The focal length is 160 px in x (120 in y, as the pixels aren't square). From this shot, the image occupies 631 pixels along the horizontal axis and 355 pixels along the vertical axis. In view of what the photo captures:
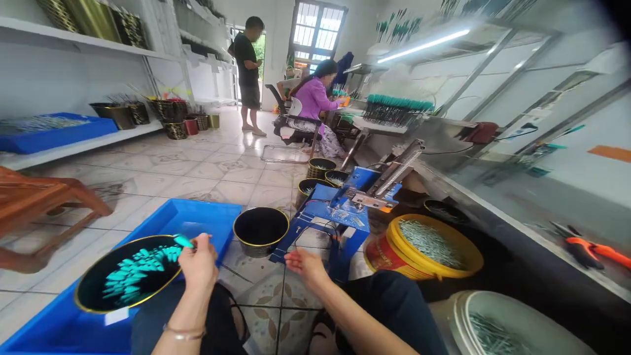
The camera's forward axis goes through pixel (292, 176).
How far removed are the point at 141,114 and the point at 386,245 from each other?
2.580 m

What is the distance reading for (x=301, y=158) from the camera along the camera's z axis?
2.119 m

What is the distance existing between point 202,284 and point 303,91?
1.660m

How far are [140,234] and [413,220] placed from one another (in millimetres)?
1300

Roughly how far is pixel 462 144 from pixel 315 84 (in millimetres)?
1175

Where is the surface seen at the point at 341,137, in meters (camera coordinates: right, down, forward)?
(0.698, -0.730, 2.235)

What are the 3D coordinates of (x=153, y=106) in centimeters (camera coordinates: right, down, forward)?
(-161.0, -106.7, 182.1)

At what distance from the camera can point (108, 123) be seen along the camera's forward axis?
1.462 meters

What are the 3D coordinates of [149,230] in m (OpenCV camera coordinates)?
(-0.695, 0.352, 0.764)

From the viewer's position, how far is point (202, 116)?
221.7cm

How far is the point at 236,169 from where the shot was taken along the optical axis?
153.0 centimetres

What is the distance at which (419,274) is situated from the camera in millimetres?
635

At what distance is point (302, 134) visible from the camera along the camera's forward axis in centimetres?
152.7

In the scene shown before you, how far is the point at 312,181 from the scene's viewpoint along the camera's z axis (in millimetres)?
1091

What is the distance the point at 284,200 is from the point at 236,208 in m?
0.370

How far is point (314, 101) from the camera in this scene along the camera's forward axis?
4.642ft

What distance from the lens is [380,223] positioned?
1.155 m

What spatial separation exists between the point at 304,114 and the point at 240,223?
1.356 m
